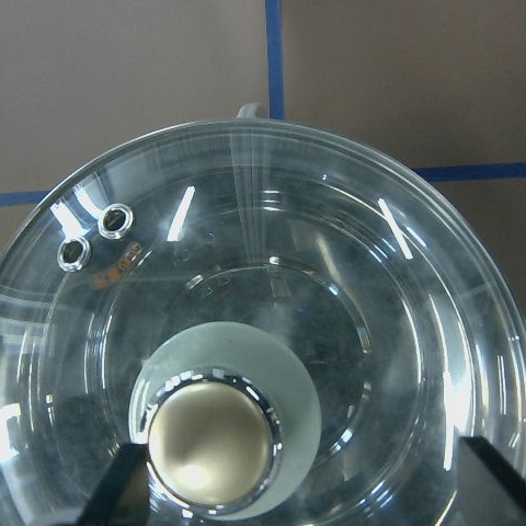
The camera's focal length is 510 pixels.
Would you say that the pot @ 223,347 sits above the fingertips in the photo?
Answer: Yes.
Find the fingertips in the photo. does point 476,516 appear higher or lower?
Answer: Lower.
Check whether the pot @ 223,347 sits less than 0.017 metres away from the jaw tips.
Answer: No.
